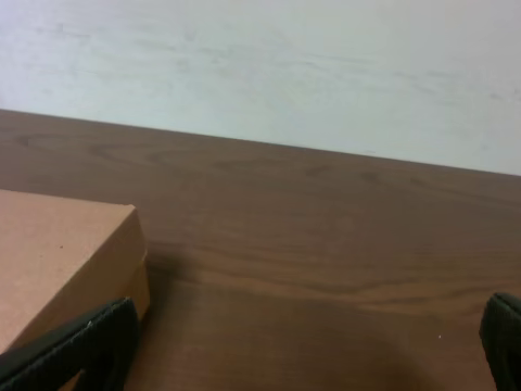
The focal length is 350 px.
Does the box near (53, 250) lie on the left-hand or right-hand side of the gripper?
Answer: left
Looking down the gripper's axis, how far ahead of the tips is the box near (53, 250)? Measure in mm. Digits only.
Answer: 93
